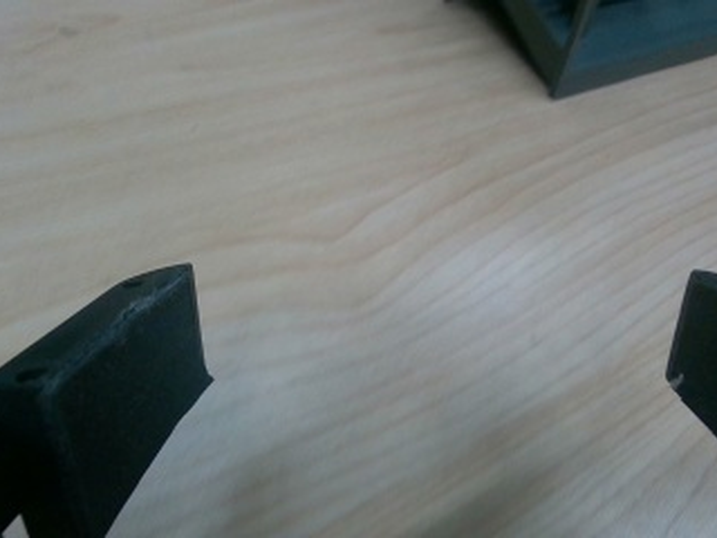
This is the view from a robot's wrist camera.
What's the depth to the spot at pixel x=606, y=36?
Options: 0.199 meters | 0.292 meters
0.199 meters

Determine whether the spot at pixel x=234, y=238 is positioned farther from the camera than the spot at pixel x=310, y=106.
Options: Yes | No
No

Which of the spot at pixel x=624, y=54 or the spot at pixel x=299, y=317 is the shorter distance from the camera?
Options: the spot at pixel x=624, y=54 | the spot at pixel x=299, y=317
the spot at pixel x=299, y=317

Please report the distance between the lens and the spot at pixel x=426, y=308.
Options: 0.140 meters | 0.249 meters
0.140 meters

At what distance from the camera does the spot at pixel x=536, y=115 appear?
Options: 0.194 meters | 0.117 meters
0.194 meters

